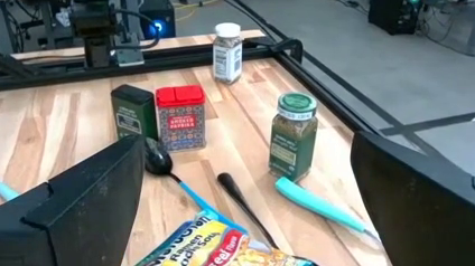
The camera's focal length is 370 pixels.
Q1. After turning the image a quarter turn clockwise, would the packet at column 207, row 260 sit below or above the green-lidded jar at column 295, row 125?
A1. Above

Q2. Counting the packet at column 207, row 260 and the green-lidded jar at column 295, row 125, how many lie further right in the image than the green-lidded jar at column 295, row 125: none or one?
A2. None

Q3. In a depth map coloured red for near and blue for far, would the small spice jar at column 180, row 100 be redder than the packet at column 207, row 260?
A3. No

